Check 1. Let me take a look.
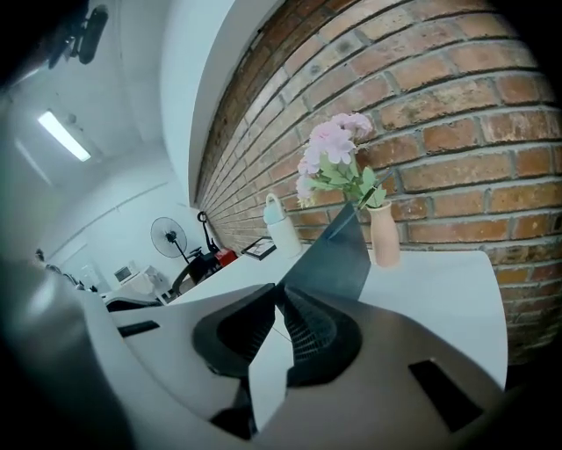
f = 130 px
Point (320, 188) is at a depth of 23 cm.
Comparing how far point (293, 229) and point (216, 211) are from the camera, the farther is point (216, 211).
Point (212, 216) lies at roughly 161 cm from the camera.
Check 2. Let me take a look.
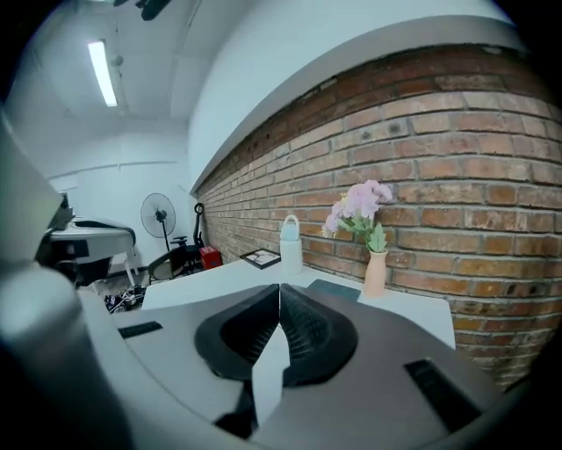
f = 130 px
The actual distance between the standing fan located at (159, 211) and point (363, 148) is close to 277 cm.
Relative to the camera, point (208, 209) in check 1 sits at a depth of 162 cm.
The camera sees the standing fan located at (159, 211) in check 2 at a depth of 181 cm.
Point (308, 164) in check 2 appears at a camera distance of 47 cm.
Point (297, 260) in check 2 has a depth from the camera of 48 cm.
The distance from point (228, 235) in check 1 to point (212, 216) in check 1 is 45 cm.
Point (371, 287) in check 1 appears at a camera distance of 20 cm.
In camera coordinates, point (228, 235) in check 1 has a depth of 138 cm.
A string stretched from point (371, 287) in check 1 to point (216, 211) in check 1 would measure 141 cm.
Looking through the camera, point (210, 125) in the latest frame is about 92 cm away.
